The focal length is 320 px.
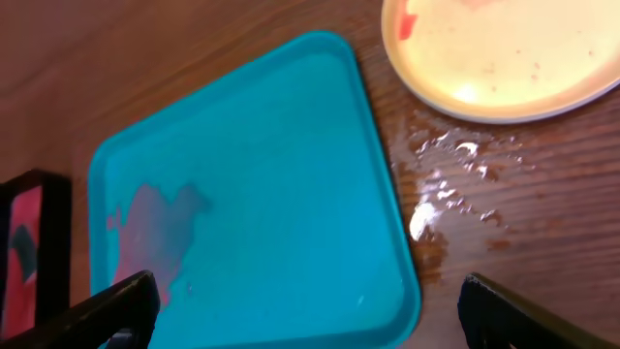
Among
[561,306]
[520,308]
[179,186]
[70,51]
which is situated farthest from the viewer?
[70,51]

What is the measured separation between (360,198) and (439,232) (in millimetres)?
70

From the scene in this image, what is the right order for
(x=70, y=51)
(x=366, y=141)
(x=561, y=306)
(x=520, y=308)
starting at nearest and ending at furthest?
(x=520, y=308) → (x=561, y=306) → (x=366, y=141) → (x=70, y=51)

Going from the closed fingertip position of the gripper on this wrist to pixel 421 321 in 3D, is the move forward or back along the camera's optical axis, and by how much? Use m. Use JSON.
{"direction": "forward", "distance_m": 0.152}

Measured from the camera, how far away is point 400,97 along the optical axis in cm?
28.3

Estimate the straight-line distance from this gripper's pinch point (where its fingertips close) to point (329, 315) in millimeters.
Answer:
207

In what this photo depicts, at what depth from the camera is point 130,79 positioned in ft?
1.557

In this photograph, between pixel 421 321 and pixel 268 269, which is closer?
pixel 421 321

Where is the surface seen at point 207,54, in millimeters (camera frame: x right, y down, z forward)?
(-129, -153, 405)

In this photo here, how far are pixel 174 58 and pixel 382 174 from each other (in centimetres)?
33.8

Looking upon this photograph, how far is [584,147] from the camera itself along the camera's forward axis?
0.219 m

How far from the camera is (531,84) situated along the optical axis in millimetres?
232

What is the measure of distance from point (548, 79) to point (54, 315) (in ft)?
2.050

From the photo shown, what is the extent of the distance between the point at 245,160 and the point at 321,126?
95 millimetres

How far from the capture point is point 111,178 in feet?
1.477

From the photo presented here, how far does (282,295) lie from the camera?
0.994 ft

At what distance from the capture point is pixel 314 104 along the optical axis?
32.0cm

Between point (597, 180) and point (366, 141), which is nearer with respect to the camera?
point (597, 180)

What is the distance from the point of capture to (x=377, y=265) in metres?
0.268

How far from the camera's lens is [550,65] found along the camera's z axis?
0.229 m

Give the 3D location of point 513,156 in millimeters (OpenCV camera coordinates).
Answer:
(157, -13, 237)

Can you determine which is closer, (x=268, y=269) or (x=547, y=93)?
(x=547, y=93)

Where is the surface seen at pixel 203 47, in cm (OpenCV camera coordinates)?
(-13.6, -16.4, 41.1)

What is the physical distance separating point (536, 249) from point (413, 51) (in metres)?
0.182

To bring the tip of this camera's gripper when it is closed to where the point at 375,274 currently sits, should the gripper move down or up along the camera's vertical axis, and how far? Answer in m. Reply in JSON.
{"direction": "down", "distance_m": 0.052}

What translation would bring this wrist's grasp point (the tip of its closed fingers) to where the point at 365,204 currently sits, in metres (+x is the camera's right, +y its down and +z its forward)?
(0.052, -0.007, 0.186)

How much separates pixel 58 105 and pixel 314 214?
55.0 centimetres
